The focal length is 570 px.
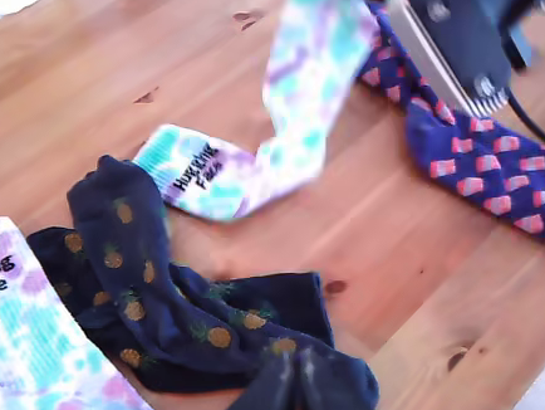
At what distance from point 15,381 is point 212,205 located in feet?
0.615

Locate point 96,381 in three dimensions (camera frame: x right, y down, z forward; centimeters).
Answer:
(-11.5, 11.5, 36.6)

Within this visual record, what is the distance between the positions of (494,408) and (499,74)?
214mm

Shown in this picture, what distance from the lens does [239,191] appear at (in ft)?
1.512

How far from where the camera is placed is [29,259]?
413 mm

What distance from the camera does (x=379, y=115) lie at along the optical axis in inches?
20.48

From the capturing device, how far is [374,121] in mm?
516

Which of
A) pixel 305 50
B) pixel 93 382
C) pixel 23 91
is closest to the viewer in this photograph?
pixel 93 382

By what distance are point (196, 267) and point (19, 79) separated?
0.948 feet

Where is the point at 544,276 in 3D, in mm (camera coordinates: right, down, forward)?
(200, 52, 414)

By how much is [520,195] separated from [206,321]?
10.25 inches

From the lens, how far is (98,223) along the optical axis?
43.2cm

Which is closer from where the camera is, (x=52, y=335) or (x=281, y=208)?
(x=52, y=335)

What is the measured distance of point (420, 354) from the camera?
0.384 metres

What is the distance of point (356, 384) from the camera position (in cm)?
32.9

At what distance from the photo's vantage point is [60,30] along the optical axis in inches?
24.18

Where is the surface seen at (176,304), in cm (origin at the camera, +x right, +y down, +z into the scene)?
(-6.4, 6.6, 37.4)

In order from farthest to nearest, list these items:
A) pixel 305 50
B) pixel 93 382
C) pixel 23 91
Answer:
pixel 23 91, pixel 305 50, pixel 93 382

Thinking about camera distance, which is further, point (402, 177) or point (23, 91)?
point (23, 91)

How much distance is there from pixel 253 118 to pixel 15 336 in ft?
0.884

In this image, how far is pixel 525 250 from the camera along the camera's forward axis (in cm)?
42.8

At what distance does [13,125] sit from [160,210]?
205 mm

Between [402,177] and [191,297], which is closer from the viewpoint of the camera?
[191,297]
